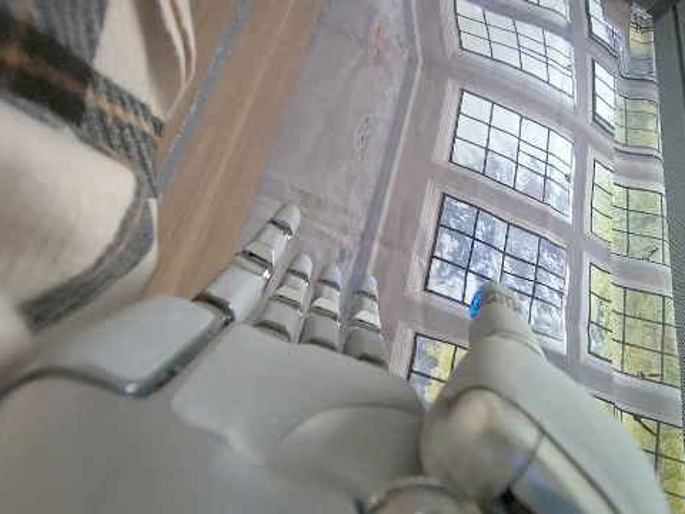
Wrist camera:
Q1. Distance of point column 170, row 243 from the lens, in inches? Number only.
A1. 9.8

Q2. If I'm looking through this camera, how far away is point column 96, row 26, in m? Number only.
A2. 0.116

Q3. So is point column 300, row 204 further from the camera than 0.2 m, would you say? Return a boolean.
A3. true

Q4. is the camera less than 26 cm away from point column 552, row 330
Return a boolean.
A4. false

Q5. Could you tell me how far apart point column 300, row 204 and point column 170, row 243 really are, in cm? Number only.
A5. 28.0

